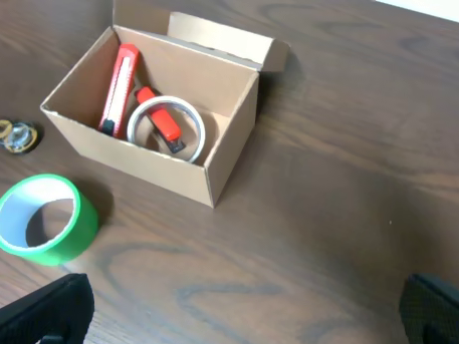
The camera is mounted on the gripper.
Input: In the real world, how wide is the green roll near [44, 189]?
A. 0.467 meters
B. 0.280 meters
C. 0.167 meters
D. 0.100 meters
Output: D
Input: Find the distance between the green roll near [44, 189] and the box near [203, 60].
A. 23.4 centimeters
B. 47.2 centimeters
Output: A
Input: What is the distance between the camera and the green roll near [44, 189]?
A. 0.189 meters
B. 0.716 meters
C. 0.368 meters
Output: C
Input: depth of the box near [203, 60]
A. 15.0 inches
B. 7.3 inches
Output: A
